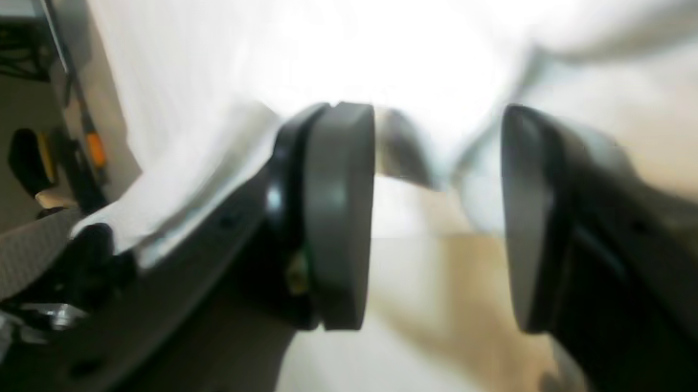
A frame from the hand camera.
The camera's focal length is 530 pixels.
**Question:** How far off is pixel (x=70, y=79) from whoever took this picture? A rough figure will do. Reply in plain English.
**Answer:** Looking through the camera, pixel (x=70, y=79) is about 0.92 meters away.

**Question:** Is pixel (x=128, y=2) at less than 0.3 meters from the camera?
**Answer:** No

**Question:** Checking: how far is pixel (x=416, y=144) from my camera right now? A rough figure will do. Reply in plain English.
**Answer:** The photo places pixel (x=416, y=144) at a depth of 0.15 meters.

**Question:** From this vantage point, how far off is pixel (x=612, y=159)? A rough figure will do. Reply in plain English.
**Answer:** From the viewpoint of this photo, pixel (x=612, y=159) is 0.10 meters away.

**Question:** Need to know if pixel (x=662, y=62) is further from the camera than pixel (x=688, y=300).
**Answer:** Yes

